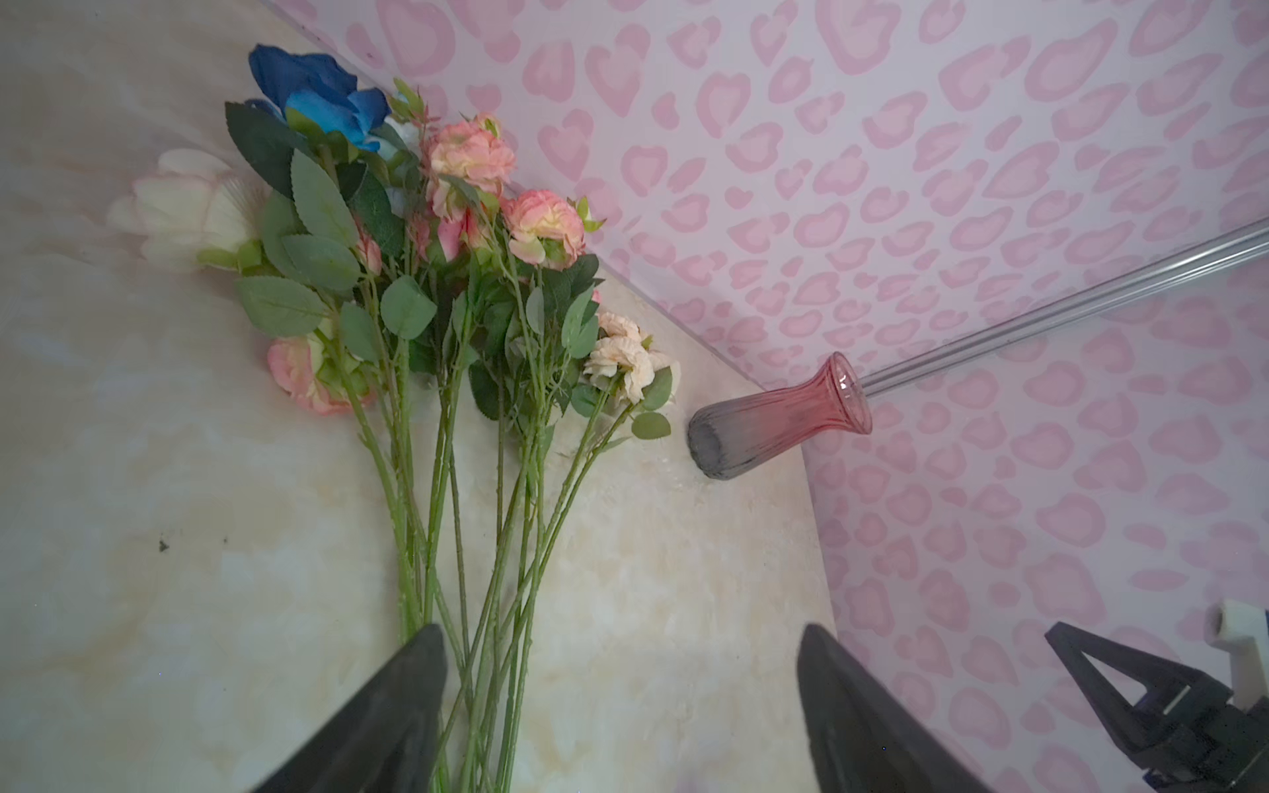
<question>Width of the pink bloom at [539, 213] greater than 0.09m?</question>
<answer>no</answer>
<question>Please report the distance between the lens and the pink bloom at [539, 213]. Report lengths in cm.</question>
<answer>37.5cm</answer>
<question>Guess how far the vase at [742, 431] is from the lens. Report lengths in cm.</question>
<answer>58.7cm</answer>
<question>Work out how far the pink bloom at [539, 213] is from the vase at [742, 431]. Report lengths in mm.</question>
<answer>366mm</answer>
